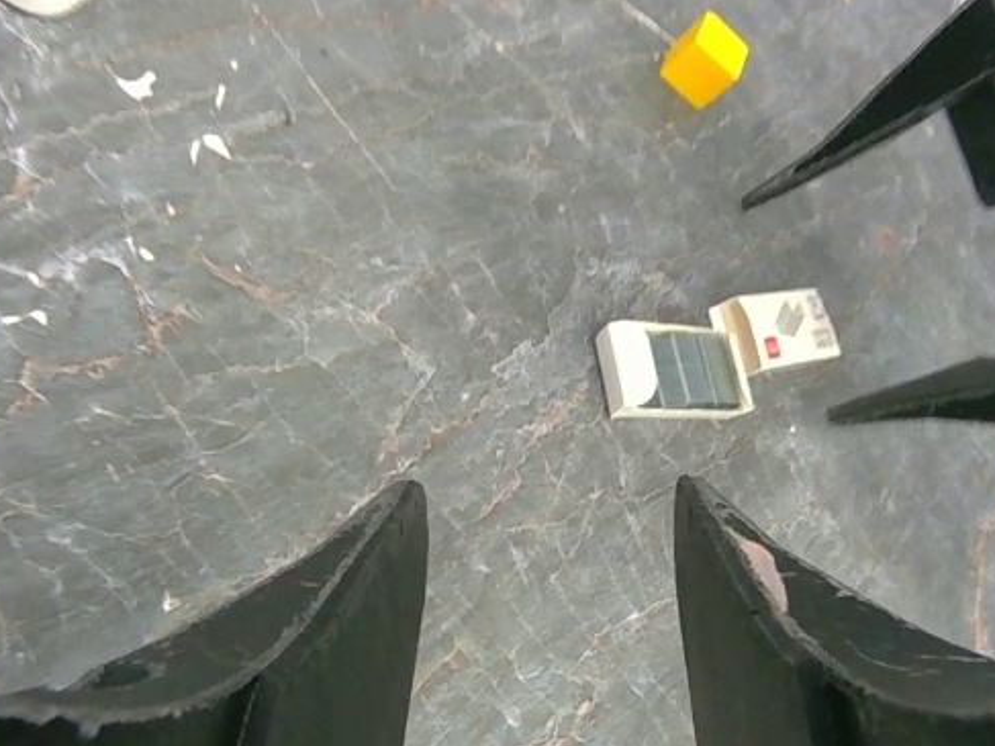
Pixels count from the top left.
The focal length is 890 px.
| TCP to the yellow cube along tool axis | 264 mm |
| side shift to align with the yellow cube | Right 66 mm |
